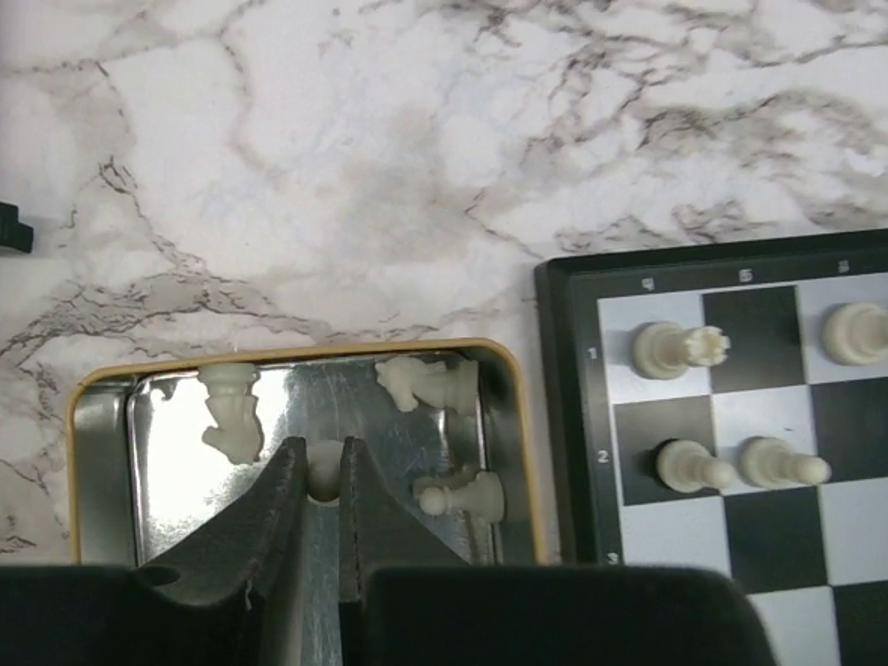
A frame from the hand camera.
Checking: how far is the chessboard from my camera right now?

203 mm

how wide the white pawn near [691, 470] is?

21 mm

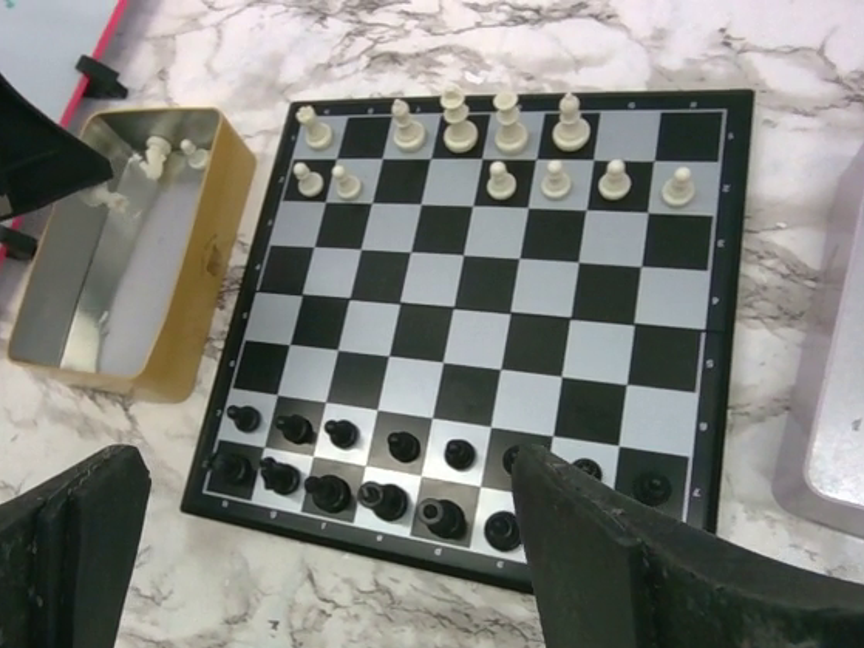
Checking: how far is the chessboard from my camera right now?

372 mm

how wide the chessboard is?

279 mm

